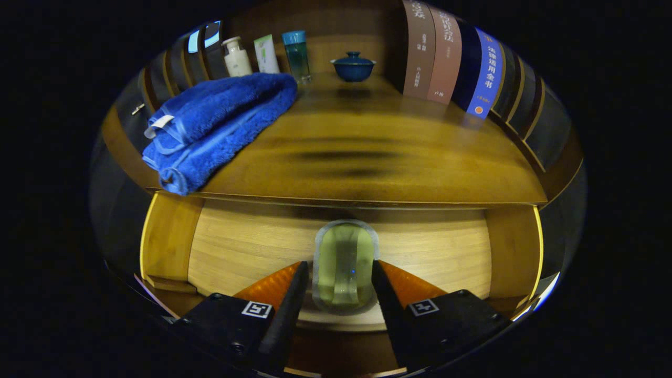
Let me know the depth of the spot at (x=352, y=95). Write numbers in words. nineteen centimetres
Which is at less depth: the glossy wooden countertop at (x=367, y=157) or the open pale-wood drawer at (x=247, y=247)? the glossy wooden countertop
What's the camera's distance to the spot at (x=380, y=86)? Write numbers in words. twenty-one centimetres
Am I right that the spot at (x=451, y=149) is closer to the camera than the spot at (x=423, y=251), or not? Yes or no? yes
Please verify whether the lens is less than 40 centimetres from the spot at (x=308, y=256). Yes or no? yes
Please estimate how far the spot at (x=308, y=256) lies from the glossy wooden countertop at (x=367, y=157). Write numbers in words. fourteen centimetres
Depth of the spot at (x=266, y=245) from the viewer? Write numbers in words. twenty centimetres
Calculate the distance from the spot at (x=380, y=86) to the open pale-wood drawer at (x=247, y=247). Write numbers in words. thirty-four centimetres
